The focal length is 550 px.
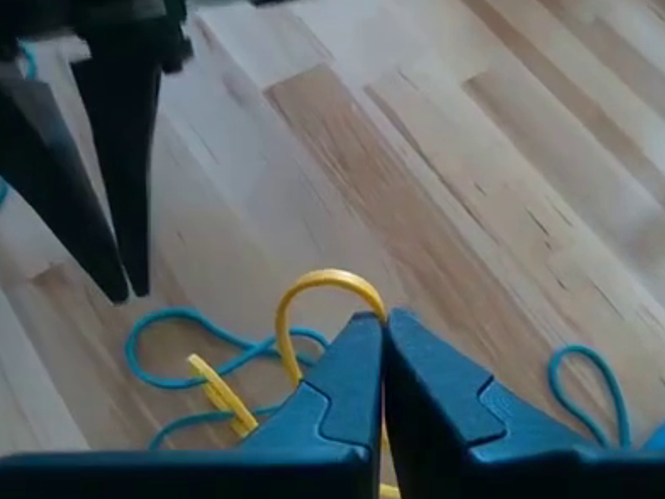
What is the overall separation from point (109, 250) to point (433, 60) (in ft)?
0.633

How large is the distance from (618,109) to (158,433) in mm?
270

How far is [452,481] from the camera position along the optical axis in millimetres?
63

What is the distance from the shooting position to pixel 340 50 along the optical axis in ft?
0.892

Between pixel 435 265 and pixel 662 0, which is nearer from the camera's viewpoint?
pixel 435 265

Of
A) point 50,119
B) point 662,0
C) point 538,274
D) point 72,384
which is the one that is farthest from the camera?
point 662,0

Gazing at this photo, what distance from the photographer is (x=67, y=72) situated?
0.788 feet

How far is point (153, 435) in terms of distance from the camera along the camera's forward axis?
0.187 m

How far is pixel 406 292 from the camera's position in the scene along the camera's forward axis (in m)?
0.224

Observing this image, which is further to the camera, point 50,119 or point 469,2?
point 469,2

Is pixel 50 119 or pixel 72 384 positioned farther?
pixel 72 384

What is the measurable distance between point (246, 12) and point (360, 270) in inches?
5.73

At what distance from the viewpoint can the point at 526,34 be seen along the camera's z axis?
0.300 m

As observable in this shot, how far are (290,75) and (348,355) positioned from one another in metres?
0.205

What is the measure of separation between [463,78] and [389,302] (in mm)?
130

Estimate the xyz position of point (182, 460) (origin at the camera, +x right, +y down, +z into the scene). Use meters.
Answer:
(-0.009, 0.013, 0.034)

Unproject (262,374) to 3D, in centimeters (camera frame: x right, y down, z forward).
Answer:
(-2.6, 4.5, 20.1)

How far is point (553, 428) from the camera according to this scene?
63 mm

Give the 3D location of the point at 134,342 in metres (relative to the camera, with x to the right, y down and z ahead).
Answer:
(-0.071, 0.033, 0.198)

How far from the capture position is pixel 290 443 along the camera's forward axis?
2.27 inches

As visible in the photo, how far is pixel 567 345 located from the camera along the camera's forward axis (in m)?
0.226

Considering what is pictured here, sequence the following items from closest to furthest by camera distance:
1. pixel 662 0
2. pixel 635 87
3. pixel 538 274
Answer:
pixel 538 274, pixel 635 87, pixel 662 0

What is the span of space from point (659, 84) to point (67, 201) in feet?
1.004
